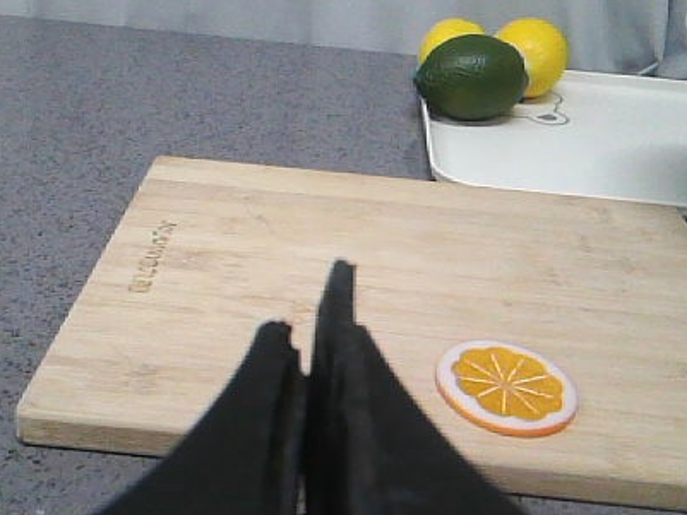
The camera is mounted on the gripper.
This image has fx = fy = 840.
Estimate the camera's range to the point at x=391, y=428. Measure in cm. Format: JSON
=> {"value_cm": 9.1}
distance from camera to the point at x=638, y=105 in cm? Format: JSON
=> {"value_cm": 74.7}
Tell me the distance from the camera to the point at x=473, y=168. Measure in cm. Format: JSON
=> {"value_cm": 60.2}
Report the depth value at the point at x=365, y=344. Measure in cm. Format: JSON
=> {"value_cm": 11.1}
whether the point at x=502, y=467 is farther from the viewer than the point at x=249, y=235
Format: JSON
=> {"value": false}
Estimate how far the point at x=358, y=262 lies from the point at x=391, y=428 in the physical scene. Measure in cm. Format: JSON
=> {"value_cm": 35.6}
